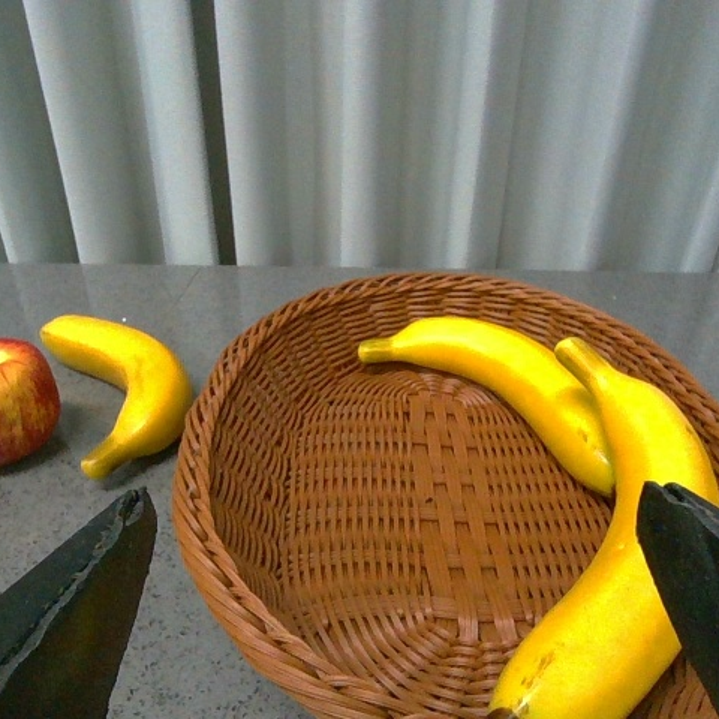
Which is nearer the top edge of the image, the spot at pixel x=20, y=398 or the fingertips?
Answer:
The spot at pixel x=20, y=398
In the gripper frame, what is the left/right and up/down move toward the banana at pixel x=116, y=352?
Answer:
Left by 15.0 cm, down by 12.0 cm
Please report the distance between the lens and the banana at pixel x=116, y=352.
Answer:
39.5 cm
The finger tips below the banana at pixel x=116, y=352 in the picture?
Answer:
Yes
